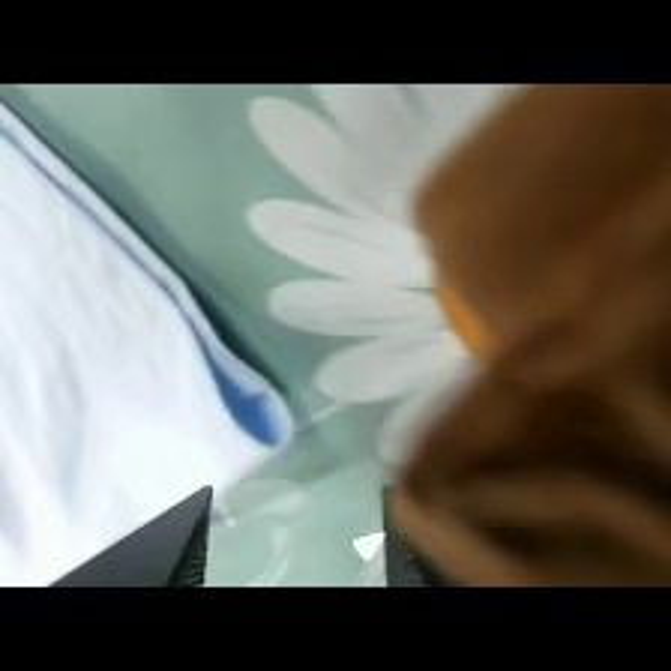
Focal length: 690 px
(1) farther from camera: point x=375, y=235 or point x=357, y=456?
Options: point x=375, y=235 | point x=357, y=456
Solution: point x=357, y=456
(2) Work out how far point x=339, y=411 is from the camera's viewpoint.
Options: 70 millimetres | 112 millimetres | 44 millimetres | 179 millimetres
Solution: 179 millimetres
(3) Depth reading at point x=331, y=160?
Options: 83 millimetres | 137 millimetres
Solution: 137 millimetres
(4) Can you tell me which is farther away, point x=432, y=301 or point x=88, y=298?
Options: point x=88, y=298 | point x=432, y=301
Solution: point x=88, y=298
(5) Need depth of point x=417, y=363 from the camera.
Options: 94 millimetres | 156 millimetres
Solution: 156 millimetres
